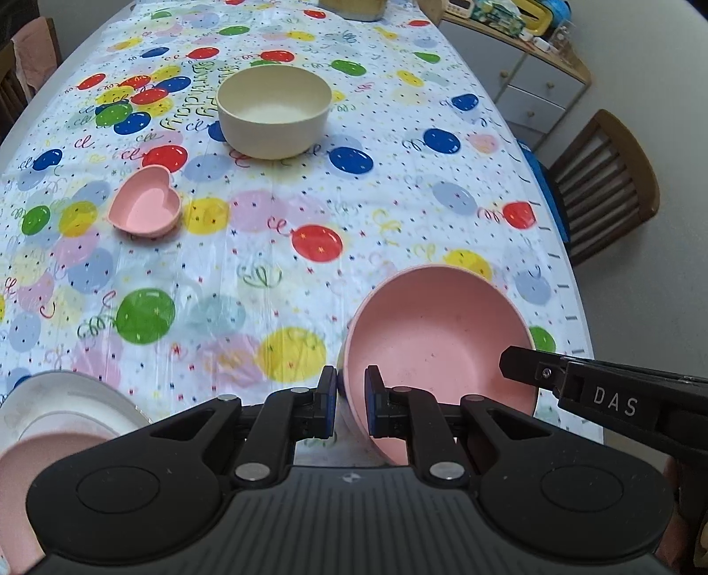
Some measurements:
Which is nearest the camera out of pixel column 155, row 439 and pixel column 402, row 423?
[A] pixel column 402, row 423 [B] pixel column 155, row 439

B

Guess how far pixel column 387, row 165 is from the lens.
[A] 32.8 cm [B] 16.9 cm

A

Which lies at the greater depth: pixel column 386, row 394 or pixel column 540, row 368?
[A] pixel column 540, row 368 [B] pixel column 386, row 394

A

Not the pixel distance, the real one: how far is pixel column 570, row 236 from pixel column 155, row 439?
[A] 72.6 cm [B] 110.2 cm

B

